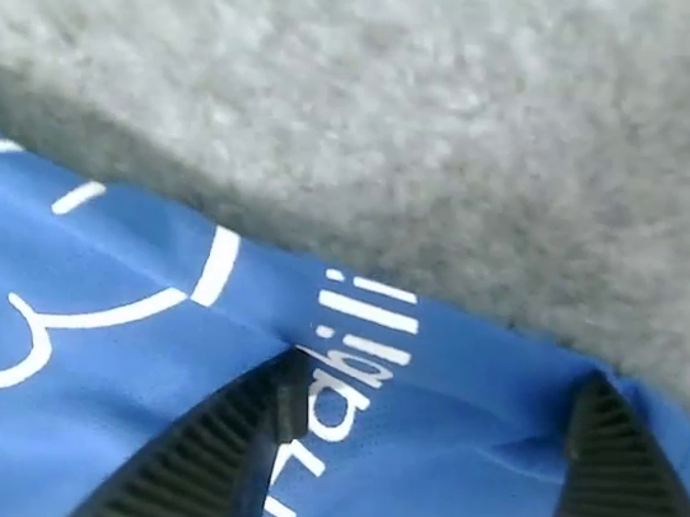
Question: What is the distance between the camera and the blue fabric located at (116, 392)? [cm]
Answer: 12.1

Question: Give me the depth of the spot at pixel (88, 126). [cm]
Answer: 10.3

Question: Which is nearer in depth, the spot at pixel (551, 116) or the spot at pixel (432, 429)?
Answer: spot at pixel (551, 116)

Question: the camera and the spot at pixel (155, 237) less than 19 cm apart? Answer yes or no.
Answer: yes

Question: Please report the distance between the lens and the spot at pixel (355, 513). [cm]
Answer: 12.9

